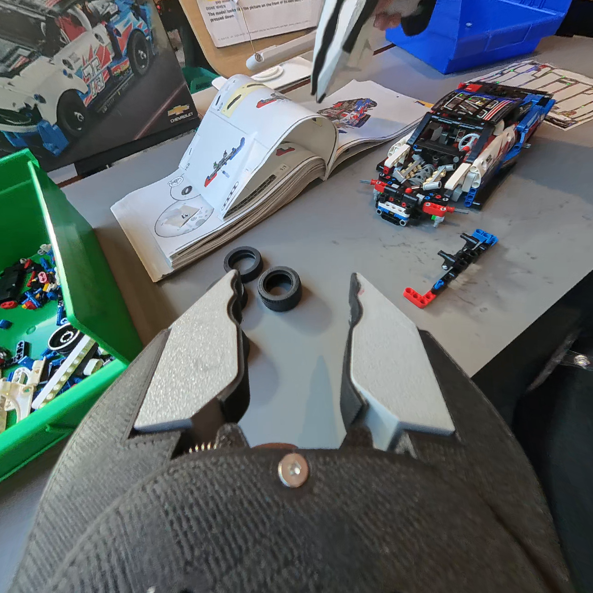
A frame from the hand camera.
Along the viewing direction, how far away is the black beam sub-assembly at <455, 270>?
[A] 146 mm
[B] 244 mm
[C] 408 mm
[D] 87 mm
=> B
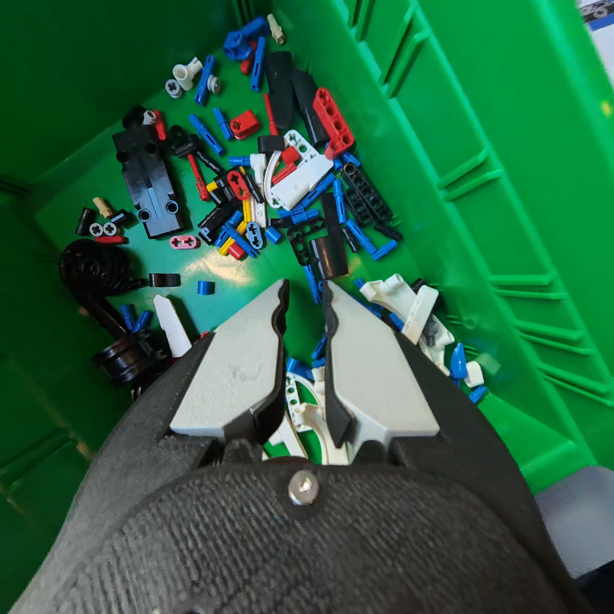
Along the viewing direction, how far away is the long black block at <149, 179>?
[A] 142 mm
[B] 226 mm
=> A
